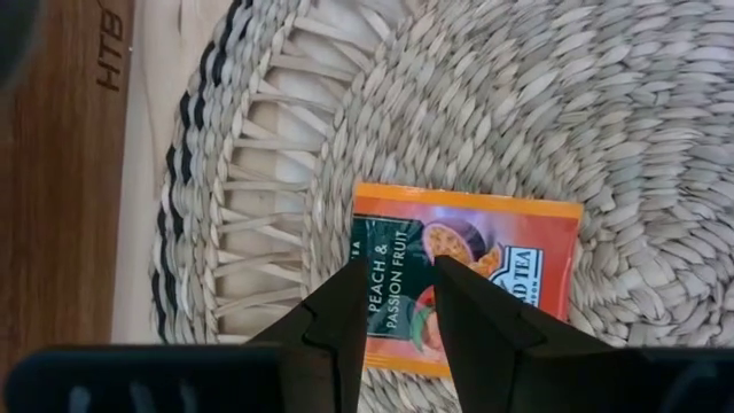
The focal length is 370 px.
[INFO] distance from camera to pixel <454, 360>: 3 in
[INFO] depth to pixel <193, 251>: 6 in
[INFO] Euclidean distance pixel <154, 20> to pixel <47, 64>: 2 in
